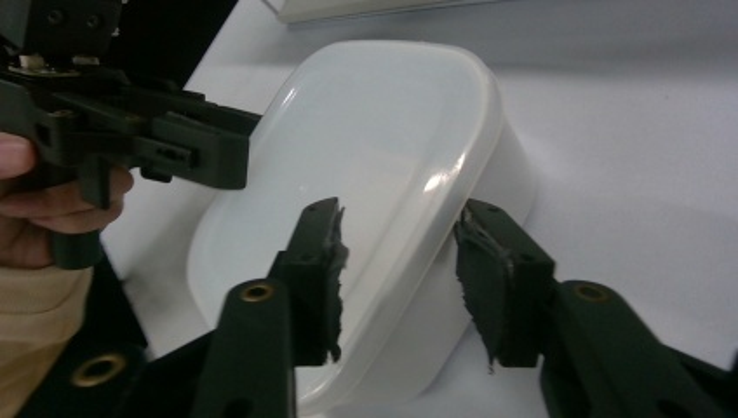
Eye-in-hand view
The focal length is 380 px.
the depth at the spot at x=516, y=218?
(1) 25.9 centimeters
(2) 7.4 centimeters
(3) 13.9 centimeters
(3) 13.9 centimeters
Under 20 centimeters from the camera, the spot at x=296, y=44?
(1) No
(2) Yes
(1) No
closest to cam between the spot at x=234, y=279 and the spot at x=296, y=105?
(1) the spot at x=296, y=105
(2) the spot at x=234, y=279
(2) the spot at x=234, y=279
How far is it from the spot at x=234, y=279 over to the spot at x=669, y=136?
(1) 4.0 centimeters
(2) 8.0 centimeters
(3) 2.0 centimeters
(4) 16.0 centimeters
(4) 16.0 centimeters
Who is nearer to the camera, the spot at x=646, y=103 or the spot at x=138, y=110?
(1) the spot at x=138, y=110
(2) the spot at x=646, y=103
(2) the spot at x=646, y=103
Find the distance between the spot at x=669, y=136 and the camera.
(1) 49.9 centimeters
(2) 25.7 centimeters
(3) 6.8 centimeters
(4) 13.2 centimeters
(4) 13.2 centimeters
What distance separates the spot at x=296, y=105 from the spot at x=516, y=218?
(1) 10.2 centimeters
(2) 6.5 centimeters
(1) 10.2 centimeters
